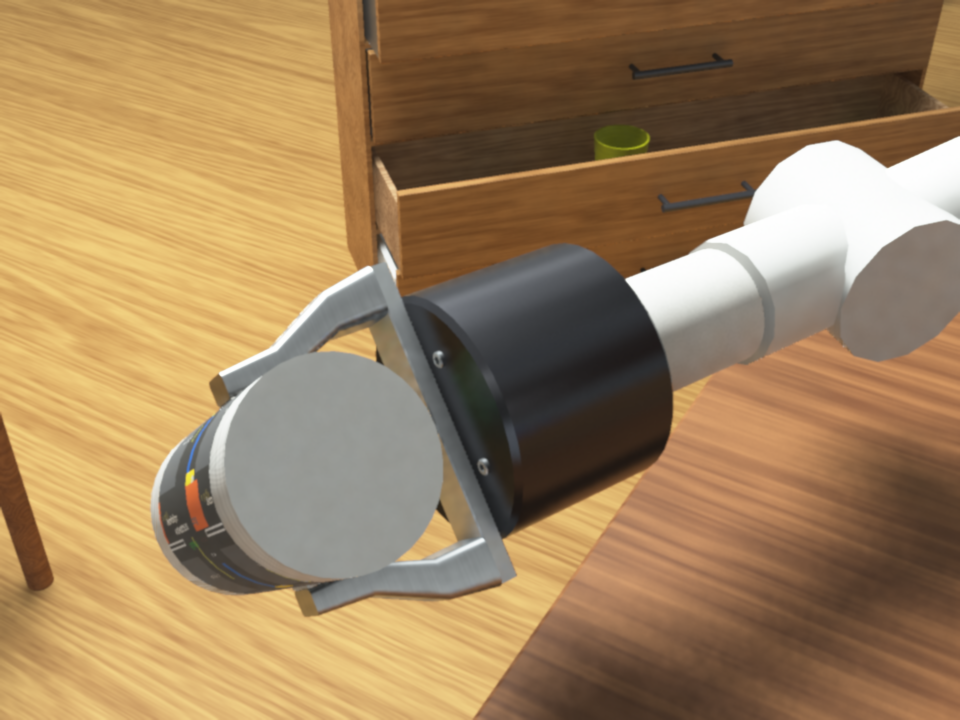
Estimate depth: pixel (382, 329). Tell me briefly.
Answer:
The estimated depth of pixel (382, 329) from the camera is 13.9 inches.
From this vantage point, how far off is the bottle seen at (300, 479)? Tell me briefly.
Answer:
The distance between the lens and the bottle seen at (300, 479) is 10.3 inches.
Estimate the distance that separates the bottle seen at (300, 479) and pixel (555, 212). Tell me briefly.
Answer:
The real-world distance between the bottle seen at (300, 479) and pixel (555, 212) is approximately 49.6 inches.
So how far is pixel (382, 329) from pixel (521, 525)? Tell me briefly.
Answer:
Pixel (382, 329) and pixel (521, 525) are 2.9 inches apart.
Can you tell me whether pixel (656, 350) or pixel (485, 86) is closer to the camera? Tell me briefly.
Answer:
Out of pixel (656, 350) and pixel (485, 86), closest to the camera is pixel (656, 350).
